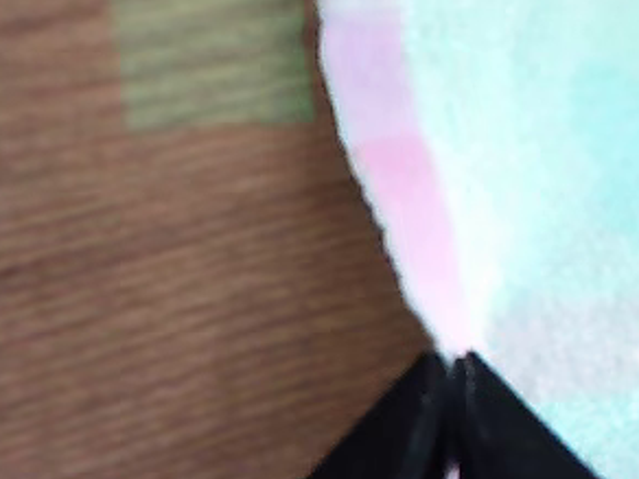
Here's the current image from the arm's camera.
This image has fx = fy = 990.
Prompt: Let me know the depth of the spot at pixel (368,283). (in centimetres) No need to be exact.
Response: 15 cm

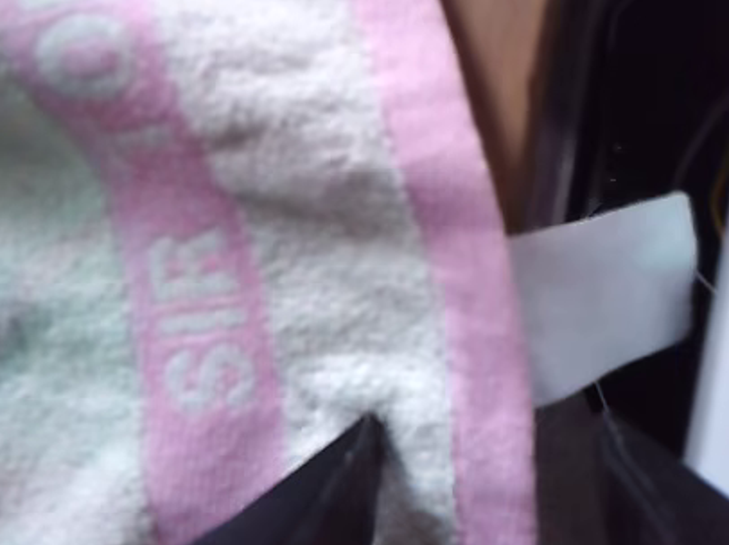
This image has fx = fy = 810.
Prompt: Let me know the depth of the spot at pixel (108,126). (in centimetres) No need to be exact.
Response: 13 cm

